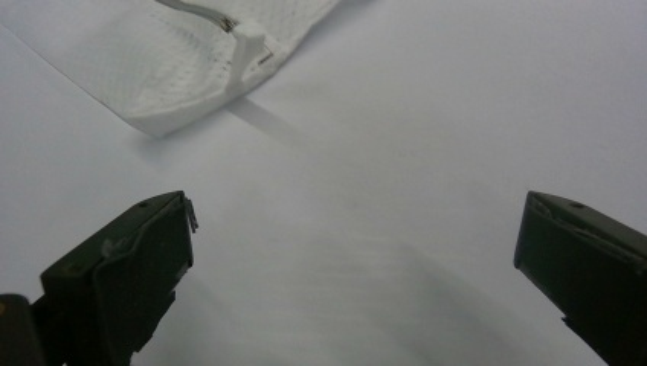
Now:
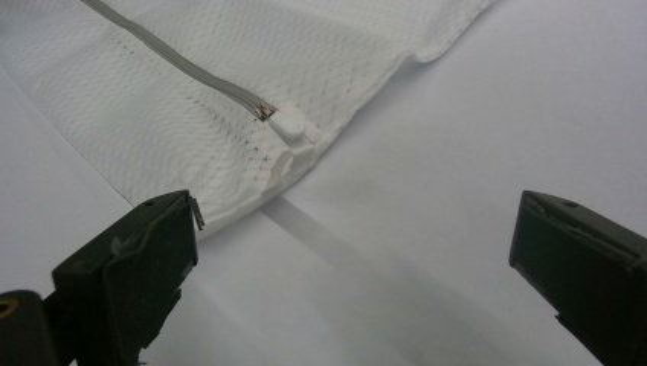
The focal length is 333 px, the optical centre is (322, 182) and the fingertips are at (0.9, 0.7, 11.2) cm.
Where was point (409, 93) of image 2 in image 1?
[361, 16]
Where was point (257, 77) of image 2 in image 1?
out of view
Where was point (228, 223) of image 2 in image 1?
[196, 117]
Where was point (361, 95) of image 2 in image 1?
[316, 11]
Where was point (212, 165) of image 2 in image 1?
[182, 69]
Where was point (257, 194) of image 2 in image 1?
[221, 89]
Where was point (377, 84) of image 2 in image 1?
[331, 2]
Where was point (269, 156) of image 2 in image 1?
[232, 58]
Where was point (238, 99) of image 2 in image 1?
[206, 17]
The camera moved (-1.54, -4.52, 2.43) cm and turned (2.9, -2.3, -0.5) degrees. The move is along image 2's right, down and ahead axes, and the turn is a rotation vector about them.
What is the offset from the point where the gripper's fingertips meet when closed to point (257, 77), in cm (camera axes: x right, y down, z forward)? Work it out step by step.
In image 1: out of view, so can't triangulate
Estimated depth ≈ 19.7 cm
Right of the camera = (x - centre x) * depth / focal length = (257 - 322) * 19.7 / 333 = -3.8 cm
Down from the camera = (y - centre y) * depth / focal length = (77 - 182) * 19.7 / 333 = -6.2 cm
Offset = (right, down, depth) - fingertips = (-3.8, -6.2, 19.7) - (0.9, 0.7, 11.2) = (-4.7, -6.9, 8.5) cm
Between the fingers? no
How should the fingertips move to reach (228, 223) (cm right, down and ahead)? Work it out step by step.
In image 1: (196, 117)
Lens distortion: small
Without the rotation = (196, 117) rotated by (-2.9, 2.3, 0.5) degrees = (213, 134)
Shift in y = 134 - 223 = -89 px
Pixels from centre = 134 - 182 = -48 px
Depth = (focal length * move down - pixels from centre * move ahead) / shift = (333 * (-4.52) - (-48) * 2.43) / (-89) = (-1505.16 - (-116.64)) / (-89) = -1388.52 / (-89) = 15.6 cm
Right of the camera = (x - centre x) * depth / focal length = (228 - 322) * 15.6 / 333 = -4.4 cm
Down from the camera = (y - centre y) * depth / focal length = (223 - 182) * 15.6 / 333 = 1.9 cm
Offset = (right, down, depth) - fingertips = (-4.4, 1.9, 15.6) - (0.9, 0.7, 11.2) = (-5.3, 1.2, 4.4) cm
Between the fingers? no
